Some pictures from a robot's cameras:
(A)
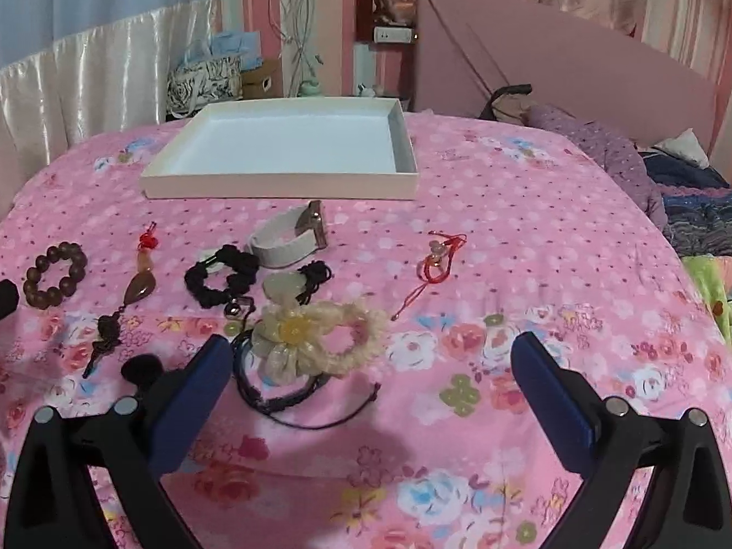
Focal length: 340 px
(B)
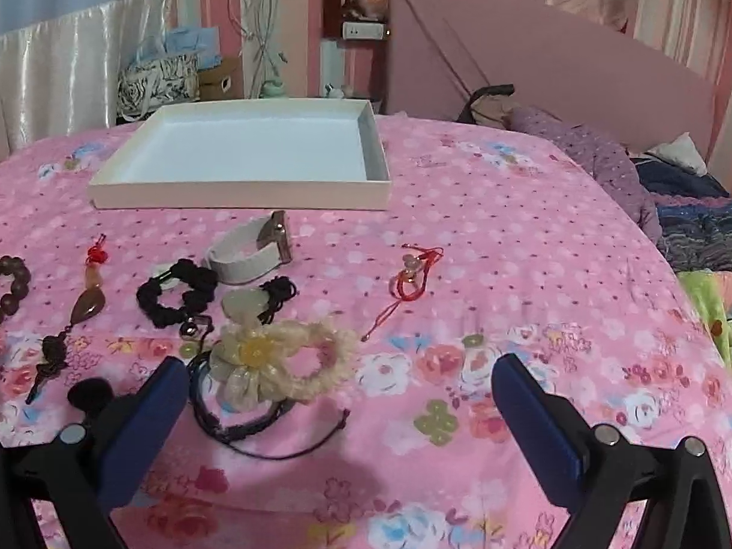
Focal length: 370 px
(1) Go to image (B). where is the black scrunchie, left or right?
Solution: left
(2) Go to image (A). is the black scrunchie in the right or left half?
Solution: left
